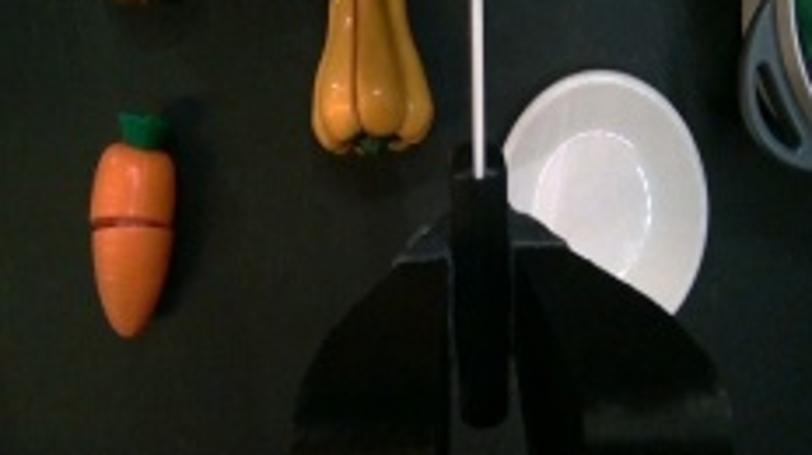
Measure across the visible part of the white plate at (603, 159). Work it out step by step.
Physical size ≈ 9.5 cm
Opposite edges: (523, 113), (706, 228)
Size in pixels = √((706 − 523)² + (228 − 113)²) = 216 px
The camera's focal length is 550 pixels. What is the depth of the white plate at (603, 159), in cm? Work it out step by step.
Distance from the camera = focal length × physical size ÷ size in pixels = 550 × 9.5 ÷ 216 = 24.2 cm
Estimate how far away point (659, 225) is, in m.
0.260
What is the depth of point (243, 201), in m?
0.266
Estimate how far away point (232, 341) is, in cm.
26.8
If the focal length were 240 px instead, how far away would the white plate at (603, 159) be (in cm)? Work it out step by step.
Distance from the camera = focal length × physical size ÷ size in pixels = 240 × 9.5 ÷ 216 = 10.6 cm
